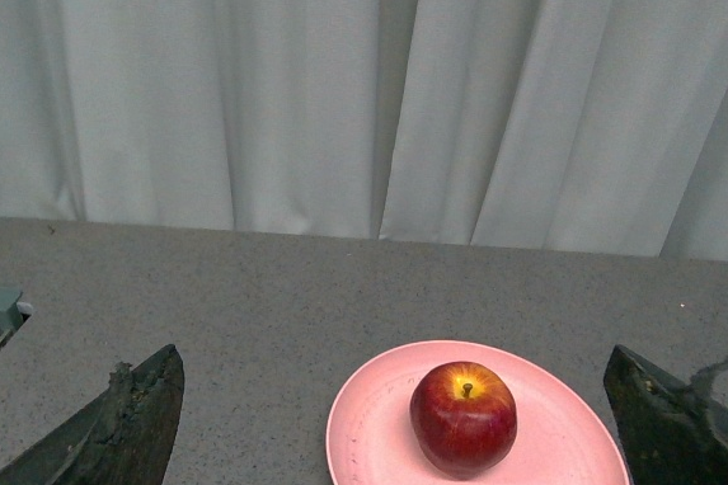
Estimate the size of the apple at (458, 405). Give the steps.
Actual span ≈ 7.9 cm
Edges: (436, 366), (491, 465)
Apparent span = √((491 - 436)² + (465 - 366)²) = 113 px
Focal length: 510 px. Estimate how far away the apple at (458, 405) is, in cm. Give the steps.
Distance from the camera = focal length × actual span / apparent span = 510 × 7.9 / 113 = 35.7 cm
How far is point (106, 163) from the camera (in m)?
0.653
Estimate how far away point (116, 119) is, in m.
0.619
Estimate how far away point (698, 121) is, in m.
0.604
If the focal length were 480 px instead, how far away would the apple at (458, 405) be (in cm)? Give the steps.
Distance from the camera = focal length × actual span / apparent span = 480 × 7.9 / 113 = 33.6 cm
